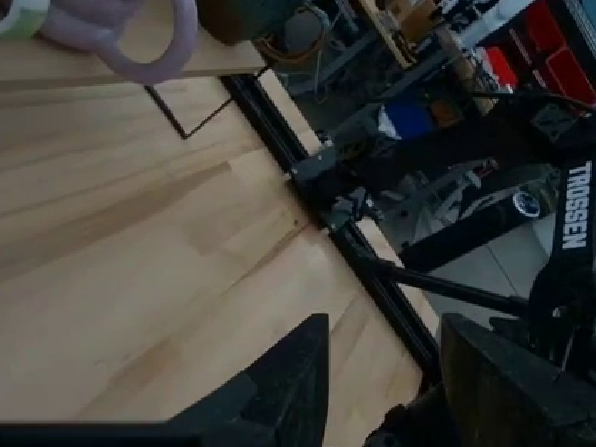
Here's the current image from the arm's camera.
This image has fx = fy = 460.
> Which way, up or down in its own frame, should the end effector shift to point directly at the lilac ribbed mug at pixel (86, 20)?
Move the gripper up.
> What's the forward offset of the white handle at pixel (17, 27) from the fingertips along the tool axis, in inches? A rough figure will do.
5 inches forward.
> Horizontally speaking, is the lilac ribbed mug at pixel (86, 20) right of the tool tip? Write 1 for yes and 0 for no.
0
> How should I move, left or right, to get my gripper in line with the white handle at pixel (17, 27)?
The answer is left.
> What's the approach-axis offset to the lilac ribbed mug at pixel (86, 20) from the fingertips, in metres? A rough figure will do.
About 0.23 metres.
